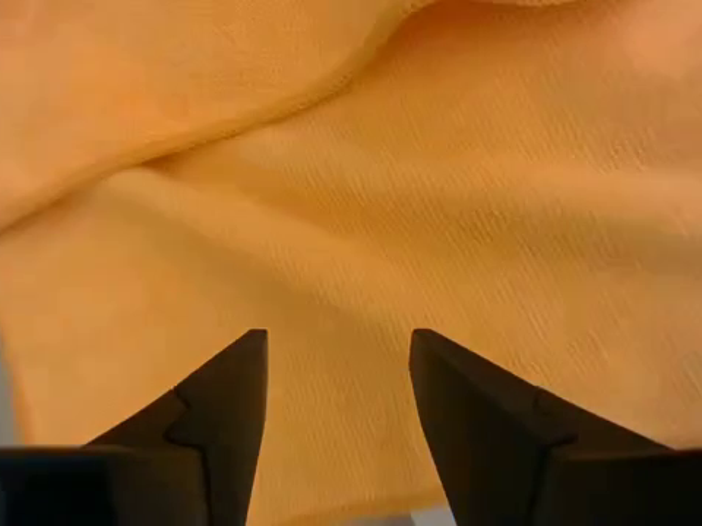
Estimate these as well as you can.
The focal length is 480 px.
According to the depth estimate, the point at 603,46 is 6 inches from the camera.
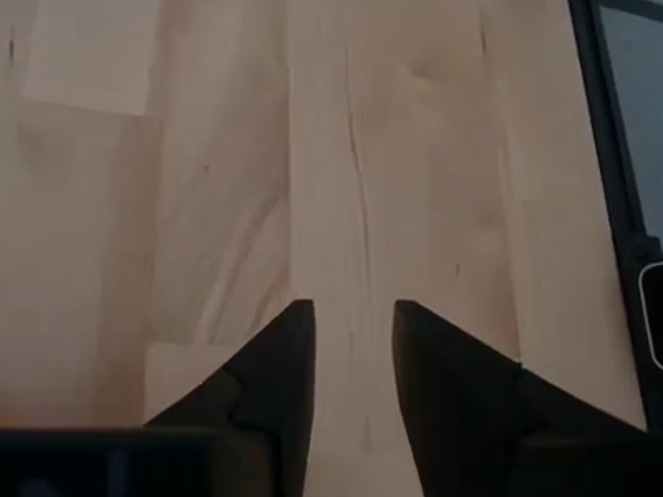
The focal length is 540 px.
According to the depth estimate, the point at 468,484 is 3 inches from the camera.
